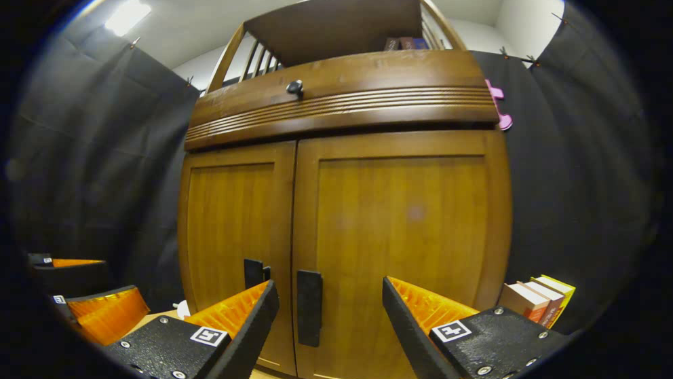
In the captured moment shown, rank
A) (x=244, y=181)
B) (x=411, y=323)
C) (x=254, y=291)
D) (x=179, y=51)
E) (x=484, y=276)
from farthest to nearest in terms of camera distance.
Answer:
(x=179, y=51)
(x=244, y=181)
(x=484, y=276)
(x=254, y=291)
(x=411, y=323)

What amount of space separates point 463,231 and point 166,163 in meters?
1.243

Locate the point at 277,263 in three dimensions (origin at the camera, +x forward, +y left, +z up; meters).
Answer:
(0.295, 0.086, -0.124)

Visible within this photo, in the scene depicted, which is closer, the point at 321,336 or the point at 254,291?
the point at 254,291

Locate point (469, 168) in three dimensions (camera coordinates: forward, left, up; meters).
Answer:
(0.226, -0.161, 0.026)

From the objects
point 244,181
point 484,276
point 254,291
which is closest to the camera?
point 254,291

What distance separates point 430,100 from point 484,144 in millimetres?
95

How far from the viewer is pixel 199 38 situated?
1507 mm

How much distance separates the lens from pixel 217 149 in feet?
1.211

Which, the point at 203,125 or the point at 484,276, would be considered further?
the point at 203,125

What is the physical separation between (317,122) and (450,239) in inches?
9.68

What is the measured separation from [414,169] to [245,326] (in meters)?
0.242

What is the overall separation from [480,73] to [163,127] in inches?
51.27

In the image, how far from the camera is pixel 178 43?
1.463 m

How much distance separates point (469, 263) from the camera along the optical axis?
0.695ft

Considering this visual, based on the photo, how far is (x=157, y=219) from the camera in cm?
79.8

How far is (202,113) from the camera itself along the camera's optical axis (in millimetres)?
385

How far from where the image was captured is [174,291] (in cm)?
77.4

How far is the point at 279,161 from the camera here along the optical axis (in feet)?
1.025

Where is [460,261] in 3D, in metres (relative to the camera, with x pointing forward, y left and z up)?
(0.217, -0.149, -0.098)

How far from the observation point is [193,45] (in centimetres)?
158.8

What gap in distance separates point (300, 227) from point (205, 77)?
7.296 feet

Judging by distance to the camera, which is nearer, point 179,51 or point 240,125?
point 240,125
